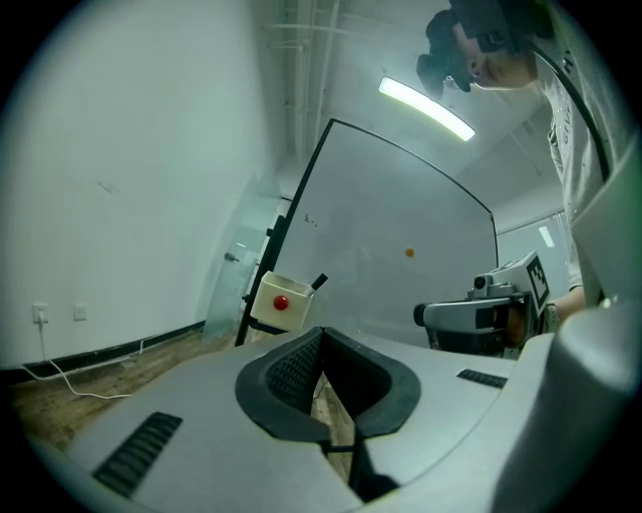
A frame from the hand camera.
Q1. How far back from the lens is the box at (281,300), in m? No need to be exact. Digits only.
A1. 0.3

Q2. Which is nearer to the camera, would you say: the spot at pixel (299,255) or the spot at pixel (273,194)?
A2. spot at pixel (299,255)

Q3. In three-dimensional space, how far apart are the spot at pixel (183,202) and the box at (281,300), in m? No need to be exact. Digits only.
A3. 1.5

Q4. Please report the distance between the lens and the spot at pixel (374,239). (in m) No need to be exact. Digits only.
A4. 0.5

